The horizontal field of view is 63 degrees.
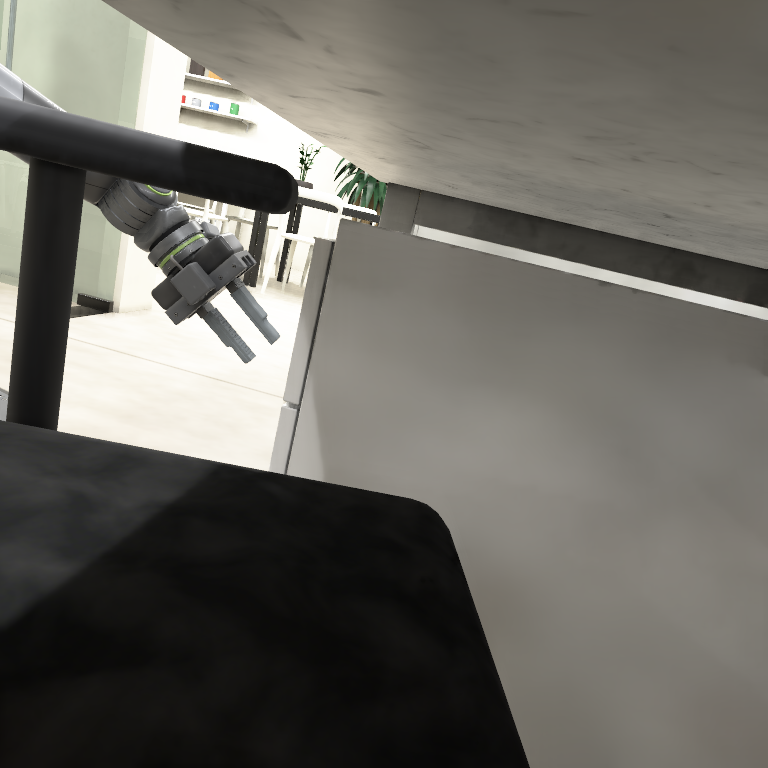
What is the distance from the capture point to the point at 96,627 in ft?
0.699

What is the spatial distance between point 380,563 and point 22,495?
16.7 cm

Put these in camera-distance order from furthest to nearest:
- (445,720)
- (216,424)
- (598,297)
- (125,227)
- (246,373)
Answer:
(246,373), (216,424), (125,227), (598,297), (445,720)

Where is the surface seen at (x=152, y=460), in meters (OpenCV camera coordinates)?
(-0.130, 0.043, 0.348)

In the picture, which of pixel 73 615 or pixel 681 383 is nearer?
pixel 73 615

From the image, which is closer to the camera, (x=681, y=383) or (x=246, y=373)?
(x=681, y=383)

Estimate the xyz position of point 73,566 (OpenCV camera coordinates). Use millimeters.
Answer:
(-121, 71, 242)

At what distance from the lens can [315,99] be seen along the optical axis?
39.6 cm

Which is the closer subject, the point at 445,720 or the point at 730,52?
the point at 730,52

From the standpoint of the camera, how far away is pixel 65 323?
1.287ft

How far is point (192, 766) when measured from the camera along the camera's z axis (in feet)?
0.560

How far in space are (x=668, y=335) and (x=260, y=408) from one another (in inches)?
65.15

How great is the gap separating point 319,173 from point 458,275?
654.8 cm

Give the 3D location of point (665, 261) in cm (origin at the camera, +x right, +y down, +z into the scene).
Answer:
(39.2, -17.1, 86.6)

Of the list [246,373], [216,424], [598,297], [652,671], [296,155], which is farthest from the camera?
[296,155]

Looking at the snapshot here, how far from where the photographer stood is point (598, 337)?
492mm

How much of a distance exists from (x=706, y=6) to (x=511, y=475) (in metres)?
0.414

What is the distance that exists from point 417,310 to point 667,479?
0.805 feet

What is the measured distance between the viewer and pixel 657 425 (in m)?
0.498

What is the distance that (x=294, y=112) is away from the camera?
47.0cm

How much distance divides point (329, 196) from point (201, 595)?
417.6 cm

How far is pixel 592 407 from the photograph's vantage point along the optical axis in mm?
504

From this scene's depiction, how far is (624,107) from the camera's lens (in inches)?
9.86
